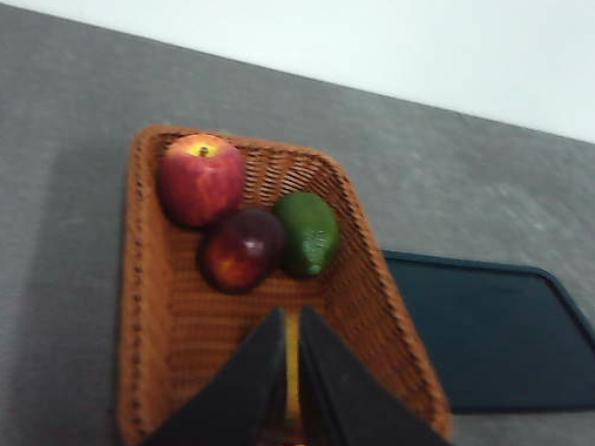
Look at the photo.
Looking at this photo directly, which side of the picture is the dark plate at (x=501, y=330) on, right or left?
right
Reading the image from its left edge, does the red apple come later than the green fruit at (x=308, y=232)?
no
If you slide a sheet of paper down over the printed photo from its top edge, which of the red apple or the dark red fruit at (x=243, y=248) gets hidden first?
the red apple
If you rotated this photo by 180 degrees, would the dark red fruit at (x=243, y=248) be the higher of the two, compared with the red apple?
yes
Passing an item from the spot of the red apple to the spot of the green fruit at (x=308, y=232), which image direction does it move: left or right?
right
